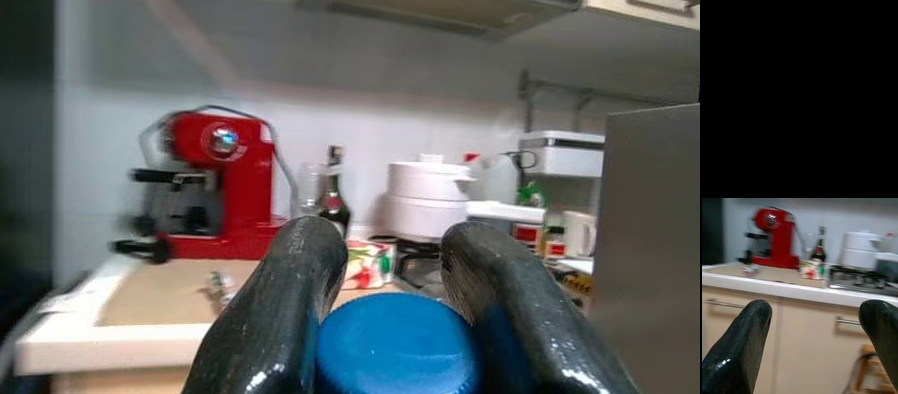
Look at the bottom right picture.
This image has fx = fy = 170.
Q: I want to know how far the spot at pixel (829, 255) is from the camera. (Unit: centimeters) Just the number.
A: 101.3
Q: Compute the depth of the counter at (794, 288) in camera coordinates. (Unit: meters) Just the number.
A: 0.507
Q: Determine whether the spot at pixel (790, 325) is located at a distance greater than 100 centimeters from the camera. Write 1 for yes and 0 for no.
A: 0
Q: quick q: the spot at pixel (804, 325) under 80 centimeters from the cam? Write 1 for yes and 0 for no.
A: 1
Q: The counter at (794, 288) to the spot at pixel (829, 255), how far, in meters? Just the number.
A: 0.588
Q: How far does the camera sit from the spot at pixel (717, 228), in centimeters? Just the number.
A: 93.3
